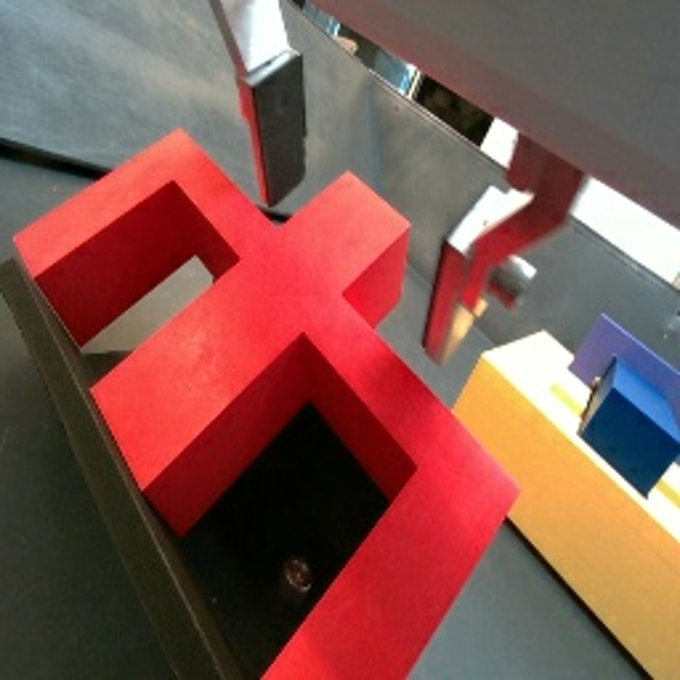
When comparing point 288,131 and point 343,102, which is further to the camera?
point 343,102

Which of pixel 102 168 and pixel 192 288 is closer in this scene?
pixel 192 288

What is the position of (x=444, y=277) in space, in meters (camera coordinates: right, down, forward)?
(0.030, -0.012, 0.111)

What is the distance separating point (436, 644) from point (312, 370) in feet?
0.316

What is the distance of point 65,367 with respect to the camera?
0.102 meters

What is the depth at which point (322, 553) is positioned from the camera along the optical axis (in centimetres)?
14.9

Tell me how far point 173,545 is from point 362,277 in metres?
0.079

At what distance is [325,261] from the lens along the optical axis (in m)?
0.132

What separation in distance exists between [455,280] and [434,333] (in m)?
0.020

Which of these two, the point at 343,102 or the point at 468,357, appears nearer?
the point at 468,357

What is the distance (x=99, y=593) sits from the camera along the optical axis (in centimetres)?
11.0

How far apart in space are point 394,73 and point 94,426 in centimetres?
327.7

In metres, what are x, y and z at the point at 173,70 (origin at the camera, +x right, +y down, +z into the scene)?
(-0.127, -0.162, 0.330)

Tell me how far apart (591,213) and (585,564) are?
432mm

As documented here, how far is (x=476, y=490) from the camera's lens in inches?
3.84

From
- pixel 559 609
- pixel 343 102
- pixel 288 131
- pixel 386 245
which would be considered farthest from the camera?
pixel 343 102

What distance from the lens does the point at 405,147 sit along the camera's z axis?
595 mm

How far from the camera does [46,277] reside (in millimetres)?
135

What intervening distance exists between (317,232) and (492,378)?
150 mm

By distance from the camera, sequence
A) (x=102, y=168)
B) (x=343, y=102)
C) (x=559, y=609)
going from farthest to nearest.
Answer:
(x=343, y=102) > (x=102, y=168) > (x=559, y=609)

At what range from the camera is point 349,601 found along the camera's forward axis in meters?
0.088

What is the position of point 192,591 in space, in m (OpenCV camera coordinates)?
(-0.032, 0.044, 0.095)

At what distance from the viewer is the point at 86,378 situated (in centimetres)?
12.4
